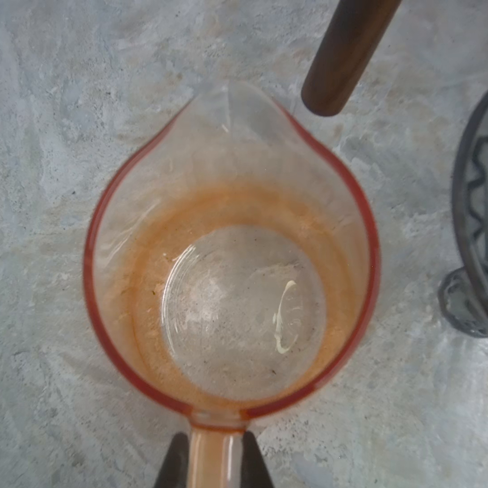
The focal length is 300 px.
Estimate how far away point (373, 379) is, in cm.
14.2
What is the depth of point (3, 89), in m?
0.224
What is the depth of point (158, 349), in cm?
15.8
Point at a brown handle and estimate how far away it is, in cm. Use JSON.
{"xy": [360, 19], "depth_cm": 11.5}
